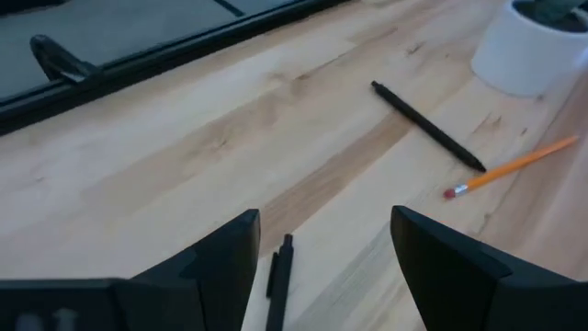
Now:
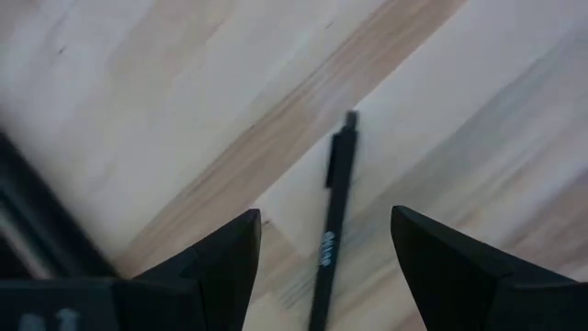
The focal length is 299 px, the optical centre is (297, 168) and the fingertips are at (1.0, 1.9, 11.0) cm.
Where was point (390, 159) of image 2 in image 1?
[316, 274]
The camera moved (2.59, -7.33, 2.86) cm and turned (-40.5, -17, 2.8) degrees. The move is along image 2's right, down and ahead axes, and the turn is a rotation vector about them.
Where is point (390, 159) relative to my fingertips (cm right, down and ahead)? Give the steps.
In image 1: (316, 274)
Lens distortion: small
With the camera's turn undone = (316, 274) rotated by (40.5, 17, -2.8) degrees = (414, 48)
Disparity in y = 48 − 159 = -111 px
Pixels from centre = 48 − 168 = -120 px
Depth = (focal length × move down − pixels from centre × move ahead) ÷ disparity = (299 × (-7.33) − (-120) × 2.86) ÷ (-111) = (-2191.67 − (-343.2)) ÷ (-111) = -1848.47 ÷ (-111) = 16.7 cm
Right of the camera = (x − centre x) × depth ÷ focal length = (390 − 297) × 16.7 ÷ 299 = 5.2 cm
Down from the camera = (y − centre y) × depth ÷ focal length = (159 − 168) × 16.7 ÷ 299 = -0.5 cm
From the fingertips = (right, down, depth) − fingertips = (5.2, -0.5, 16.7) − (1.0, 1.9, 11.0) = (4.2, -2.4, 5.7) cm
Between the fingers? no
